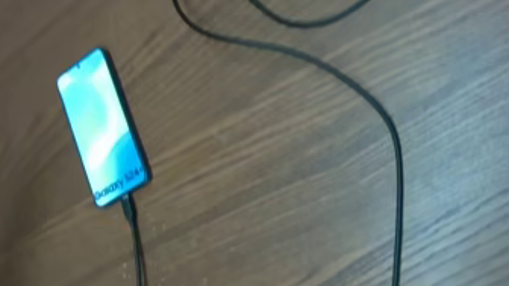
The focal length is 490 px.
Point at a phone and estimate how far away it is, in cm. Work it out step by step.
Location: (90, 88)
Edges: (80, 60), (125, 194)
Apparent span = √((125 - 80)² + (194 - 60)²) = 141 px
Real span ≈ 15.5 cm
Depth = focal length × real span / apparent span = 490 × 15.5 / 141 = 53.9 cm
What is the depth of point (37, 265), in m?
0.558
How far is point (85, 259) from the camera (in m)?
0.530
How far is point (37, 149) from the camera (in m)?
0.561
